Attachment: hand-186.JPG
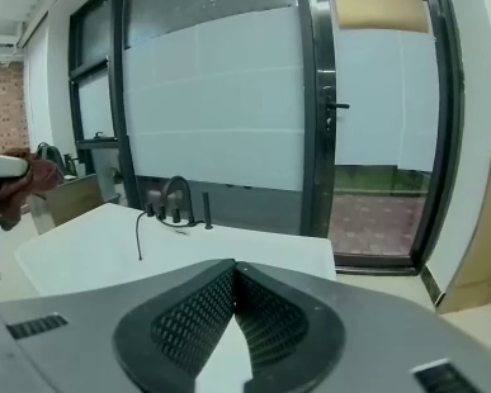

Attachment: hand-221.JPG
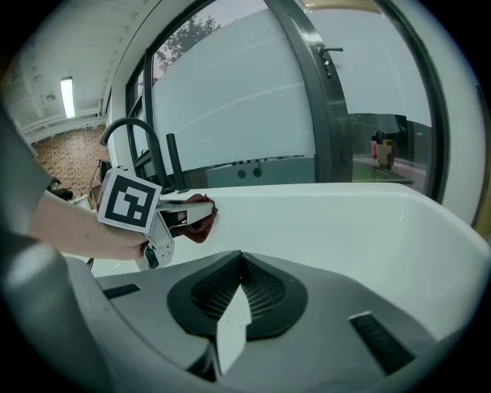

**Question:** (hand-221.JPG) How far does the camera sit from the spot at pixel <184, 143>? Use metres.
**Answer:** about 0.95 meters

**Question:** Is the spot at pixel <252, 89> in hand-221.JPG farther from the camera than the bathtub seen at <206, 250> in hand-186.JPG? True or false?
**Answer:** false

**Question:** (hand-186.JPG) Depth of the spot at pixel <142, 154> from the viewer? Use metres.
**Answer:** about 1.58 meters

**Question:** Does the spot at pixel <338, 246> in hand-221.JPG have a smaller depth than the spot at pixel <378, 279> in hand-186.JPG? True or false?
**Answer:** true

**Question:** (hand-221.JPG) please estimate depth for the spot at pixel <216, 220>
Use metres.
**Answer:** about 0.27 meters

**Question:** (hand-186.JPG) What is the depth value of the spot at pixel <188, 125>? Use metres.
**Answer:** about 1.33 meters

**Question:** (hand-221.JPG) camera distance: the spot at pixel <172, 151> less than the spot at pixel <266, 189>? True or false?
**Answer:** false

